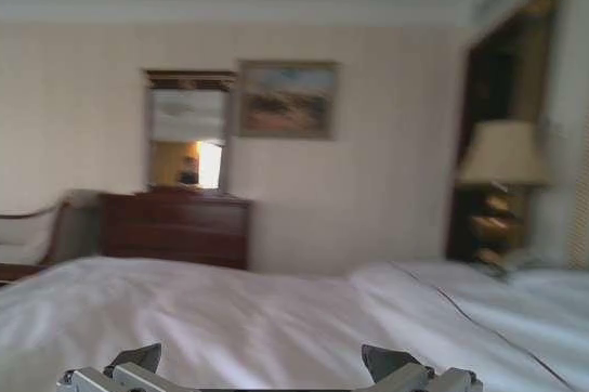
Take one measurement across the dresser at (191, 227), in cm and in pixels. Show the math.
Physical span: about 113.2 cm
Endpoints: (101, 219), (248, 233)
Span in the image = sqrt((248 - 101)^2 + (233 - 219)^2) = 148 px
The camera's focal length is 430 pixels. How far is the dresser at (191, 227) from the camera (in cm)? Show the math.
Distance from the camera = focal length * physical span / span in the image = 430 * 113.2 / 148 = 328.9 cm
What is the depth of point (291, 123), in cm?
342.5
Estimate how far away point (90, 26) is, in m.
3.478
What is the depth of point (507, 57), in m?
3.041
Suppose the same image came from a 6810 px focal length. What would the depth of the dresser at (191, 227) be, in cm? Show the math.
Distance from the camera = focal length * physical span / span in the image = 6810 * 113.2 / 148 = 5208.7 cm
